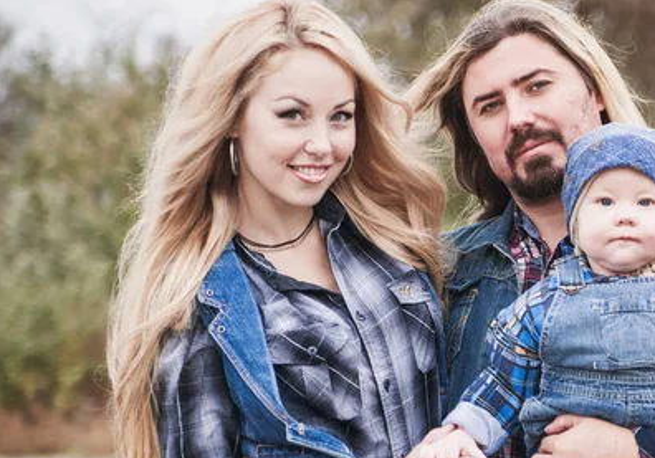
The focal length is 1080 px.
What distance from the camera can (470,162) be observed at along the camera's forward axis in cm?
378

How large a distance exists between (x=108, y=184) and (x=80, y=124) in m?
0.85

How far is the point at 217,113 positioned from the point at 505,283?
3.23ft

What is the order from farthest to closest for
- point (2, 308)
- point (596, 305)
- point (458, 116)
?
point (2, 308) → point (458, 116) → point (596, 305)

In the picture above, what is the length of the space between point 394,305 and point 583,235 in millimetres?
632

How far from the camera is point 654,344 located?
258 centimetres

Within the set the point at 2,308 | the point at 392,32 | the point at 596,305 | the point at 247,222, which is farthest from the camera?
the point at 392,32

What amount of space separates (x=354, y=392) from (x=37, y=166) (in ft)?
33.4

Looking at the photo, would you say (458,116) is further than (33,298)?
No

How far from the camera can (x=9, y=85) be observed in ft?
51.5

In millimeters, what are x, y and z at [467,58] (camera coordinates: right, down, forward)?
(451, -550, 3486)

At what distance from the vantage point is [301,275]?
121 inches

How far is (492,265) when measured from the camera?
10.8 ft

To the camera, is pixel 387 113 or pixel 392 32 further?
pixel 392 32

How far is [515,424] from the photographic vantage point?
282 centimetres

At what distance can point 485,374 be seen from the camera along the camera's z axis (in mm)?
2812

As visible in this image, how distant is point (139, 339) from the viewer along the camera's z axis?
115 inches

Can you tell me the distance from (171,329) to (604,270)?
1.14 metres

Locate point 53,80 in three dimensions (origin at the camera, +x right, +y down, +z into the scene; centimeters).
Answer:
(-320, -174, 1290)

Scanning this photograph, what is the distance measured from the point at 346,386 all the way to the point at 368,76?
2.92ft

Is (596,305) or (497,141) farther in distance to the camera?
(497,141)

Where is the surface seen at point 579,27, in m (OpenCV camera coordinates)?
(0.80, -0.64, 3.43)

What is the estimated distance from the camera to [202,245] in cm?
306
